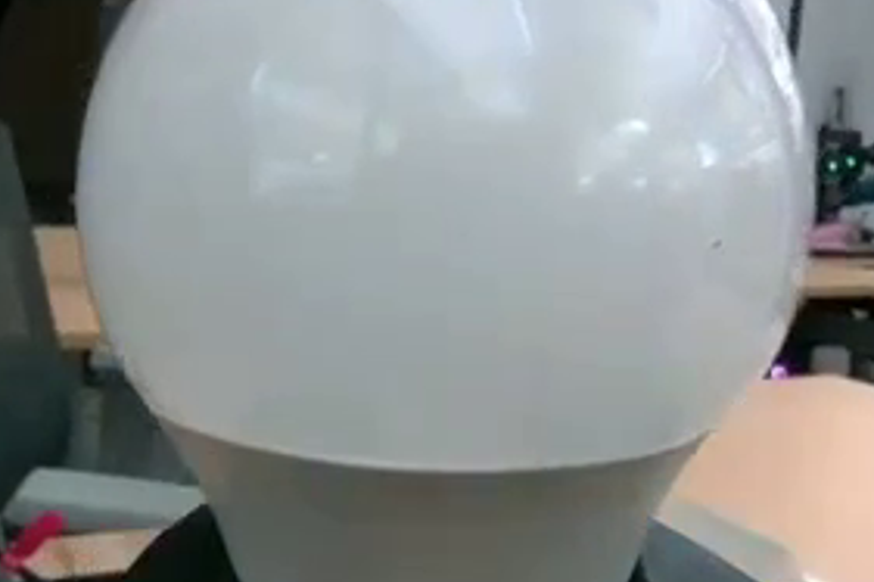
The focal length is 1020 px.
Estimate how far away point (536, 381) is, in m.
0.068
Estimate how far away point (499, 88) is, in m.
0.067
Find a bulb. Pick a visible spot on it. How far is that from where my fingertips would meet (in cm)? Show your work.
Where the fingertips would meet: pixel (443, 533), depth: about 10.9 cm
Bulb: pixel (449, 154), depth: about 6.7 cm
Ahead = object depth - fingertip depth = 6.7 - 10.9 = -4.2 cm
Right of the fingertips: about -0.4 cm
Down from the fingertips: about -3.2 cm
Total distance = sqrt(ahead^2 + right^2 + down^2) = sqrt((-4.2)^2 + (-0.4)^2 + (-3.2)^2) = 5.3 cm
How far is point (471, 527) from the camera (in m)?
0.072
